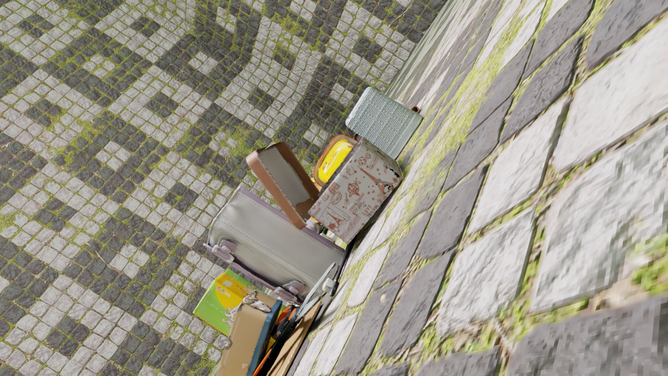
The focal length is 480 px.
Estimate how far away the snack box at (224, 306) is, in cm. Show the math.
Opposite edges: (239, 275), (209, 325)
Actual size ~ 11.1 cm
Size in pixels = sqrt((239 - 209)**2 + (325 - 275)**2) = 58 px
Distance from the camera = focal length * actual size / size in pixels = 480 * 11.1 / 58 = 91.9 cm
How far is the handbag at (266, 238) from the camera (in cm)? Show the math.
Opposite edges: (220, 210), (332, 278)
Actual size ~ 20.8 cm
Size in pixels = sqrt((332 - 220)**2 + (278 - 210)**2) = 131 px
Distance from the camera = focal length * actual size / size in pixels = 480 * 20.8 / 131 = 76.2 cm
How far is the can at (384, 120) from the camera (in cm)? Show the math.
Opposite edges: (347, 119), (414, 119)
Actual size ~ 14.4 cm
Size in pixels = 414 - 347 = 67 px
Distance from the camera = focal length * actual size / size in pixels = 480 * 14.4 / 67 = 103.2 cm
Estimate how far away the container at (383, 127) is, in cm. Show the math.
Opposite edges: (355, 103), (409, 139)
Actual size ~ 11.6 cm
Size in pixels = sqrt((409 - 355)**2 + (139 - 103)**2) = 65 px
Distance from the camera = focal length * actual size / size in pixels = 480 * 11.6 / 65 = 85.7 cm
